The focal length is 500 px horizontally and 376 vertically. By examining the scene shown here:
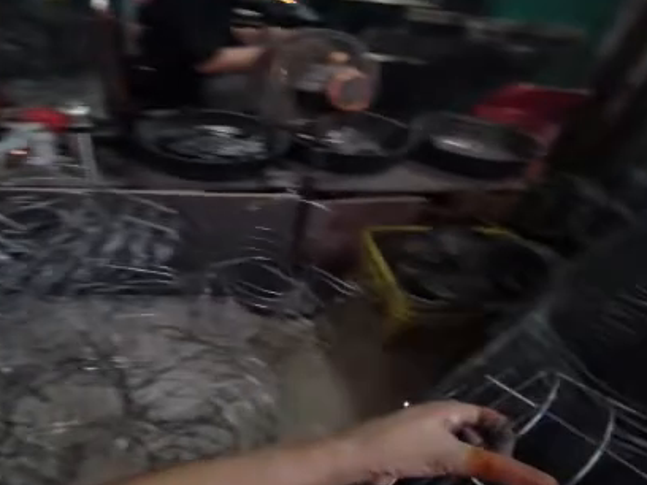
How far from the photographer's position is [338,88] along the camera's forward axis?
97.2cm

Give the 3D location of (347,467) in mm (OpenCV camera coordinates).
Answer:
(12, 191, 337)

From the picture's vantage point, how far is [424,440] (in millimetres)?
346

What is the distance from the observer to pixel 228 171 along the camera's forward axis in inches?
52.20

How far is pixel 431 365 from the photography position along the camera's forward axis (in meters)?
1.341

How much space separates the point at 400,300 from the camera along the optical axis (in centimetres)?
122.1

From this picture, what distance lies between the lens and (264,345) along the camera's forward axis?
112.4cm

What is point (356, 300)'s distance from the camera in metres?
1.279

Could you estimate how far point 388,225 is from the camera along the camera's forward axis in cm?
143.9

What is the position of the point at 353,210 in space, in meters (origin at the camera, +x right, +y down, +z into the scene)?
(0.070, -0.116, 1.355)

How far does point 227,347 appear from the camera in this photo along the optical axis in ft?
3.492
